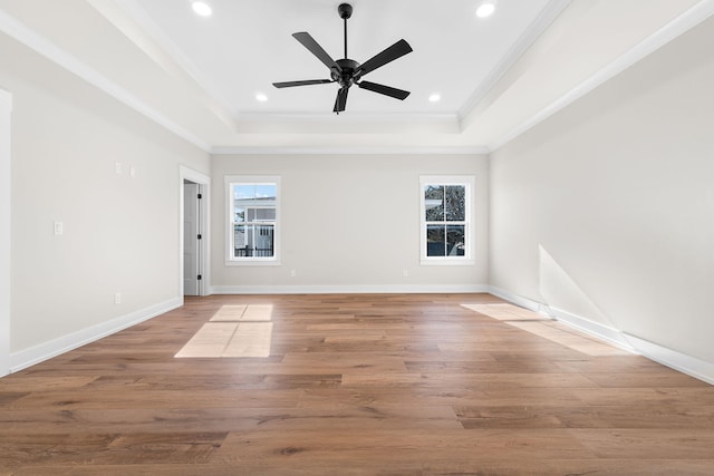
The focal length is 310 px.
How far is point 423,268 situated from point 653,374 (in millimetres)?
3733

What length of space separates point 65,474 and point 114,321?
2.53m

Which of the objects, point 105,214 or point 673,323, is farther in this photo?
point 105,214

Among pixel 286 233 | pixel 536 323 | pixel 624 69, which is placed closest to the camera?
pixel 624 69

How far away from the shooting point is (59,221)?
279 cm

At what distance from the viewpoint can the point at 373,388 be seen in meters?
2.12

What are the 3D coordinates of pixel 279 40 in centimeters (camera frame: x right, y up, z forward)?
(-77, 195, 309)

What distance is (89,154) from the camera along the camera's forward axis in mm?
3141

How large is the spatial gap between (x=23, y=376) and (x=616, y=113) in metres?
5.47

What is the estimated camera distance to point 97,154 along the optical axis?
3242 mm

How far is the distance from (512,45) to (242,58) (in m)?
2.82

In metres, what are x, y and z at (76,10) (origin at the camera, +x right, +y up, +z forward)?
(-2.06, 1.67, 2.29)

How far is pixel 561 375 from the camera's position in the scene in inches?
91.9

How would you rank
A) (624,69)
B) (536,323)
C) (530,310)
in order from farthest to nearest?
(530,310)
(536,323)
(624,69)

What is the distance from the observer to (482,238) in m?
5.93

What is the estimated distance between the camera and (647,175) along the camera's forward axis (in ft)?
8.80

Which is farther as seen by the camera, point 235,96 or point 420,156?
point 420,156

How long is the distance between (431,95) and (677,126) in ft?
8.64

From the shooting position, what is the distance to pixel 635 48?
2.70 meters

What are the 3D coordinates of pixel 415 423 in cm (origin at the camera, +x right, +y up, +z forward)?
(32, -102, 172)

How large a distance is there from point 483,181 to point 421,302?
2.69m

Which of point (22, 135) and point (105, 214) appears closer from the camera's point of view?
point (22, 135)

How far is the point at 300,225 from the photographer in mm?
5883
